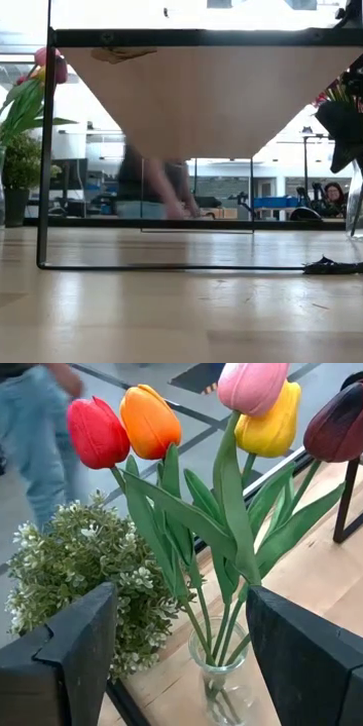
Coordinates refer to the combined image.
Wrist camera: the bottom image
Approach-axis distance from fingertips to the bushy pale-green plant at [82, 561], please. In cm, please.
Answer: 15.6 centimeters
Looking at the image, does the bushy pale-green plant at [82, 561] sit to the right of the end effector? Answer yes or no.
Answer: No
